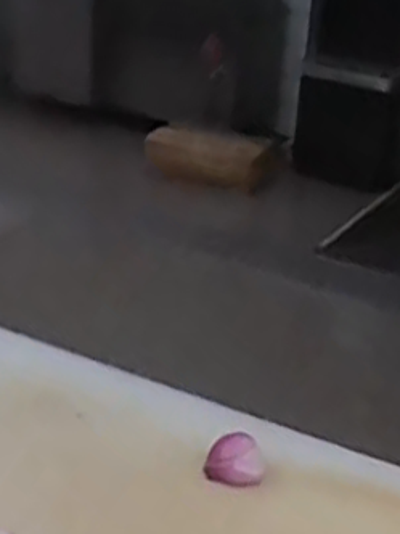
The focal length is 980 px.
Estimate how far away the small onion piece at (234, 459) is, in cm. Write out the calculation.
Opposite edges: (203, 467), (265, 467)
Actual span ≈ 5.5 cm
Apparent span = 265 - 203 = 62 px
Distance from the camera = focal length × actual span / apparent span = 980 × 5.5 / 62 = 86.9 cm
